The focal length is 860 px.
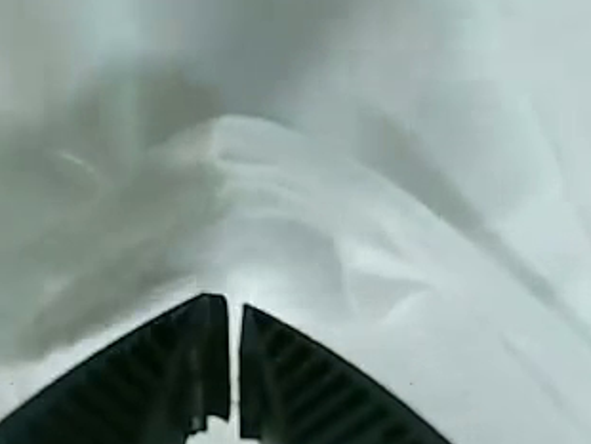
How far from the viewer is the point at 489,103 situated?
0.490 ft

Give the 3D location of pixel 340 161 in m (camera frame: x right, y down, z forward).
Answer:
(0.008, -0.010, 0.146)

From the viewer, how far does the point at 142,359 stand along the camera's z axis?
0.380ft

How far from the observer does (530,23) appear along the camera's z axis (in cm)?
14.7

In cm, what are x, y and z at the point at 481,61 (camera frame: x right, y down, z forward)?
(3.2, -2.7, 14.7)

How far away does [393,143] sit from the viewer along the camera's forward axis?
14.8 cm

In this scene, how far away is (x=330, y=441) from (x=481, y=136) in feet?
0.23

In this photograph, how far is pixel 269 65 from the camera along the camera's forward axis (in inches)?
5.51

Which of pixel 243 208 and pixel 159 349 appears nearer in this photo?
pixel 159 349

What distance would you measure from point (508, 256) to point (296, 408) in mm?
67

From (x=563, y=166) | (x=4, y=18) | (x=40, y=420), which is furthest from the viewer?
(x=563, y=166)

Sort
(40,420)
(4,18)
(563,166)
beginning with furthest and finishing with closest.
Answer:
1. (563,166)
2. (4,18)
3. (40,420)

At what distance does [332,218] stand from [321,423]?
1.98 inches

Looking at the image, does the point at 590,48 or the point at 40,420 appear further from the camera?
the point at 590,48

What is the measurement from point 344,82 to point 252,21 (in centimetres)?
1.8

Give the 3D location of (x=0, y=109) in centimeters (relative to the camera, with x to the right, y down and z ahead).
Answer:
(-4.6, -1.8, 13.4)

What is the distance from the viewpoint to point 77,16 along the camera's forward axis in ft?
0.43

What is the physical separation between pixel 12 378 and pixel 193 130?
5.2 cm

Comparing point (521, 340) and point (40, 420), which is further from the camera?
point (521, 340)

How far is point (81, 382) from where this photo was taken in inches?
4.32

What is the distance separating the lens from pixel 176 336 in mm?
122

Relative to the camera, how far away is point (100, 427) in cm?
10.1
